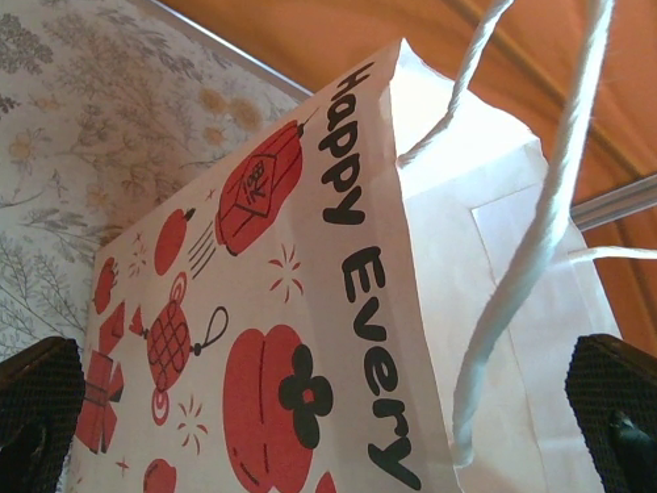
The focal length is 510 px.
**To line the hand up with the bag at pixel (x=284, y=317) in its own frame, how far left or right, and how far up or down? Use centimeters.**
left by 1.3 cm, down by 4.7 cm

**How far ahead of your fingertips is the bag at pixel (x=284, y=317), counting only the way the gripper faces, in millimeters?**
67 mm

